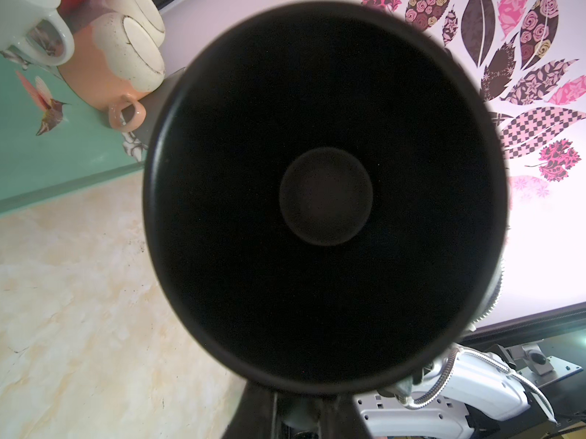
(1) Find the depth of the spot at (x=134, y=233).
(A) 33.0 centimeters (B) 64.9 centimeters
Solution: A
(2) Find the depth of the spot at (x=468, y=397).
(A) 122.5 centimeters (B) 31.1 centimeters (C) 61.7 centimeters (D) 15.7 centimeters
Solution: B
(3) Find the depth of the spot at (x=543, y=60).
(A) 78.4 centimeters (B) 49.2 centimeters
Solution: B
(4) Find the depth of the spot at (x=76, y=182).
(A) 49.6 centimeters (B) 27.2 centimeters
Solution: B
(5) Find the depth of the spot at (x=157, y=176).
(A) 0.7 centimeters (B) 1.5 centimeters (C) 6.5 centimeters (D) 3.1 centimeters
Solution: C
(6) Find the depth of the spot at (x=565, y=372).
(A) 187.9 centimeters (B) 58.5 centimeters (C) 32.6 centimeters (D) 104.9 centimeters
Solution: B
